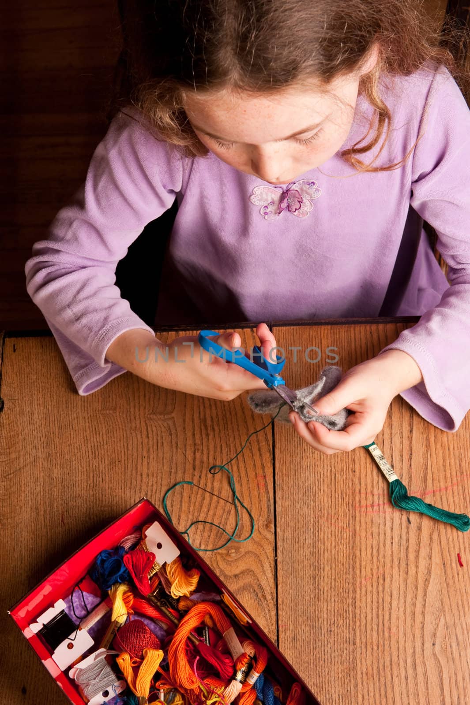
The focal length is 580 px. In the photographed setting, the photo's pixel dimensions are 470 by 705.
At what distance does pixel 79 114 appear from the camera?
5.56ft

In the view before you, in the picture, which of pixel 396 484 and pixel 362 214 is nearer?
pixel 396 484

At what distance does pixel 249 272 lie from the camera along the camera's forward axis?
35.5 inches

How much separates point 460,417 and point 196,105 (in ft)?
1.55

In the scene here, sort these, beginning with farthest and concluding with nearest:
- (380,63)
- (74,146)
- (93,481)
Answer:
1. (74,146)
2. (93,481)
3. (380,63)

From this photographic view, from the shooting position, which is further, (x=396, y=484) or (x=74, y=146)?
(x=74, y=146)

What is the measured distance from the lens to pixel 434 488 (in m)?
0.70

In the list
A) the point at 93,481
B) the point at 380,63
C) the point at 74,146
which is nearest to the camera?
the point at 380,63

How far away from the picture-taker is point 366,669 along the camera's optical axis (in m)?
0.65

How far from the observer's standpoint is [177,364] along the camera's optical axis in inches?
28.4

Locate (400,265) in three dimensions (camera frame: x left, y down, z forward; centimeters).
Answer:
(-29, -15, 101)

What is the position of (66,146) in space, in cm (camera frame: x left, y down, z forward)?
(49, -60, 169)

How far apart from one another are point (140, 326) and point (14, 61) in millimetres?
1412

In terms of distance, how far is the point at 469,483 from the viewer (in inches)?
27.8

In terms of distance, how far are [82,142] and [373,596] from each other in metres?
1.47

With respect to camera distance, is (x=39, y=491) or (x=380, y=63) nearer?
(x=380, y=63)

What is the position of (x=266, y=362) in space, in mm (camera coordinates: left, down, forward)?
(-35, 11, 643)

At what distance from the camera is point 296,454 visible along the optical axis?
2.38 feet

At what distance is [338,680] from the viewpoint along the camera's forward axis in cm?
65

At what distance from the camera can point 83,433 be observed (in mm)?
765

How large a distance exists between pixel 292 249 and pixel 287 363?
0.68 ft

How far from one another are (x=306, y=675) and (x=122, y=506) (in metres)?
0.29

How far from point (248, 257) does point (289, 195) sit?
0.12 meters
